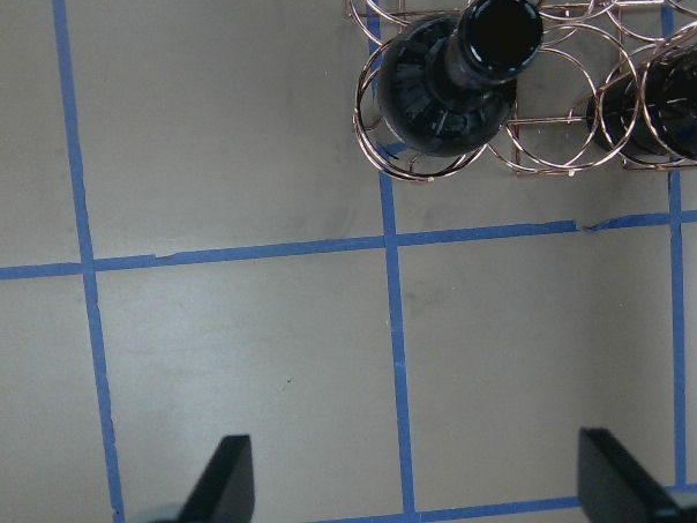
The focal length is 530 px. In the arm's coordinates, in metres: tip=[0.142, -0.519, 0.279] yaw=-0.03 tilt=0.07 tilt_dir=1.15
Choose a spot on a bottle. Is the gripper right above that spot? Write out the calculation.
Bottle: pixel (450, 69)
Going straight down, the gripper lands at: (379, 307)
Gap right in the picture ≈ 0.022 m
Gap up in the picture ≈ 0.126 m
Picture right, in the arm's axes = (cos(yaw), sin(yaw)) = (cos(-0.03), sin(-0.03)) = (1.000, -0.030)
Picture up, in the arm's axes = (-sin(yaw), cos(yaw)) = (0.030, 1.000)
Move = gap right · picture right + gap up · picture up = 0.022 · (1.000, -0.030) + 0.126 · (0.030, 1.000) = (0.026, 0.125) m
Goal = tip + move = (0.142, -0.519) + (0.026, 0.125) = (0.168, -0.394) m
Distance to move = √(0.026² + 0.125²) = 0.128 m
Lined up (within 0.02 m)? 0.128 ≥ 0.02, so no
